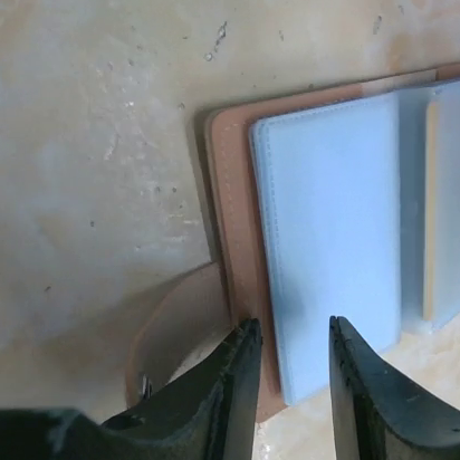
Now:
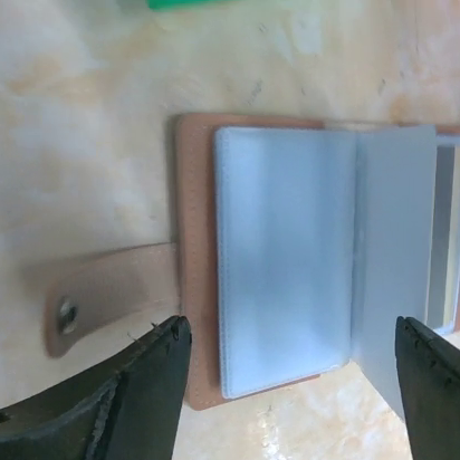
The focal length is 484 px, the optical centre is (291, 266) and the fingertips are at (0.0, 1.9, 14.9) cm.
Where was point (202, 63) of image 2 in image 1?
[145, 2]
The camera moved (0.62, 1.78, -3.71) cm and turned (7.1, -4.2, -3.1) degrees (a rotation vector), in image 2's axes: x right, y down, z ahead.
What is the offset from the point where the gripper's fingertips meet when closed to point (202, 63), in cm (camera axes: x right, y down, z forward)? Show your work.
Same point in image 1: (145, 2)
Lens distortion: small
Without the rotation = (145, 2) rotated by (-7.1, 4.2, 3.1) degrees = (202, 73)
Disparity in y = 73 - 63 = 10 px
Pixels from centre = 73 - 266 = -193 px
Depth = (focal length × move down - pixels from centre × move ahead) / disparity = (484 × 1.78 - (-193) × (-3.71)) / 10 = (861.52 - 716.03) / 10 = 145.49 / 10 = 14.5 cm
Right of the camera = (x - centre x) × depth / focal length = (202 - 291) × 14.5 / 484 = -2.7 cm
Down from the camera = (y - centre y) × depth / focal length = (63 - 266) × 14.5 / 484 = -6.1 cm
Offset = (right, down, depth) - fingertips = (-2.7, -6.1, 14.5) - (0.0, 1.9, 14.9) = (-2.7, -8.0, -0.4) cm
Between the fingers? no
